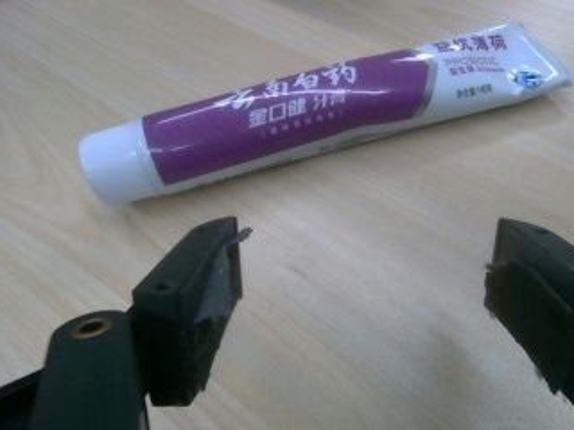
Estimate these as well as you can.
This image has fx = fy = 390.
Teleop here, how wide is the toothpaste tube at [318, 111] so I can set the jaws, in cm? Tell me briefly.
To grasp the toothpaste tube at [318, 111], the gripper must open about 3.0 cm.
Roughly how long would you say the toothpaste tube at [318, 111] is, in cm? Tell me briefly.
The maximum extent of the toothpaste tube at [318, 111] is roughly 19.0 cm.
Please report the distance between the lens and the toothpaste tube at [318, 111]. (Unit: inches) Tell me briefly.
From the lens, the toothpaste tube at [318, 111] is about 5.6 in away.
